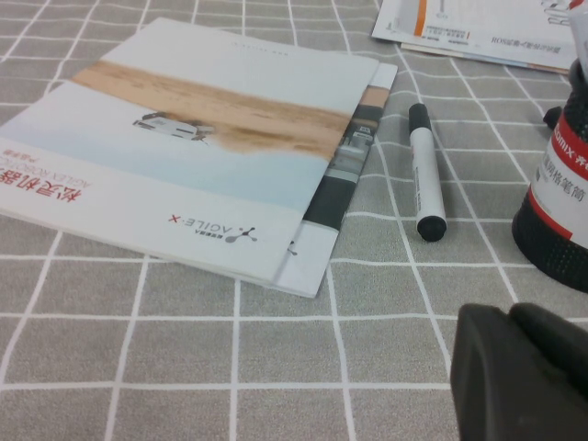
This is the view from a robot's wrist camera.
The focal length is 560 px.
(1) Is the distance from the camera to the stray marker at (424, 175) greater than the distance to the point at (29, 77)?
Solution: no
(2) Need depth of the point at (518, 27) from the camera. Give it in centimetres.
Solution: 50.4 centimetres
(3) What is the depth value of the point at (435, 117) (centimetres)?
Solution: 41.3 centimetres
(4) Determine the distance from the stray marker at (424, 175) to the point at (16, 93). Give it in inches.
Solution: 12.3 inches
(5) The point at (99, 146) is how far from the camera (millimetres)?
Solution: 369 millimetres
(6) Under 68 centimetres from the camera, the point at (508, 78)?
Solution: yes
